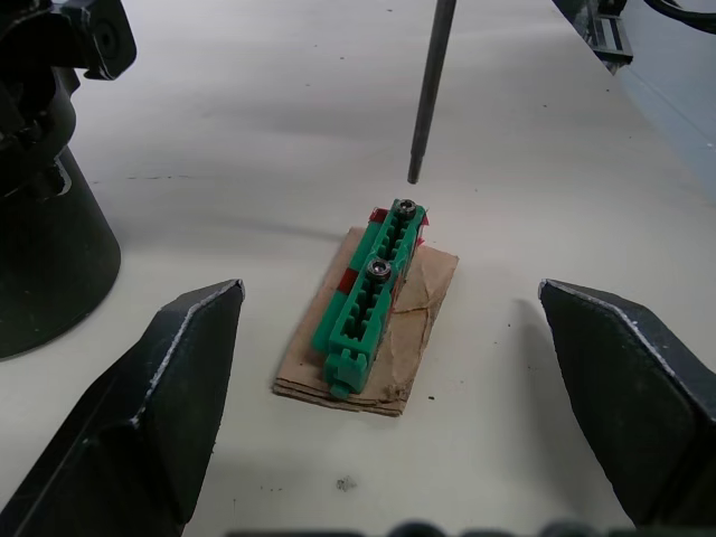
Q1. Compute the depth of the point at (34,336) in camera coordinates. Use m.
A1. approx. 0.094 metres

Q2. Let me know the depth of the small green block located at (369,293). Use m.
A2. approx. 0.095 metres

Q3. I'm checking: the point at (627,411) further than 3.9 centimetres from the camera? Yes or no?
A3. yes

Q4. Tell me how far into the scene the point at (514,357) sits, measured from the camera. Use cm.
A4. approx. 10.1 centimetres

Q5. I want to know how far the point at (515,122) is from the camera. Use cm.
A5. approx. 16.9 centimetres

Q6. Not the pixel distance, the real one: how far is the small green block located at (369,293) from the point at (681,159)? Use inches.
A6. approx. 5.4 inches

